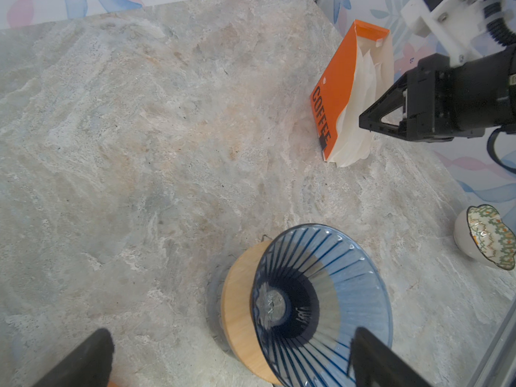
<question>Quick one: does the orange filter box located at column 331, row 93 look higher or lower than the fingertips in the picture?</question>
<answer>higher</answer>
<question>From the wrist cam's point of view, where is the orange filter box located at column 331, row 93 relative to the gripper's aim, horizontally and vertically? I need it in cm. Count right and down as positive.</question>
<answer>+15.6, -4.7</answer>
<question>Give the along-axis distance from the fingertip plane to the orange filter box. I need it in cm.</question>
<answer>34.7</answer>
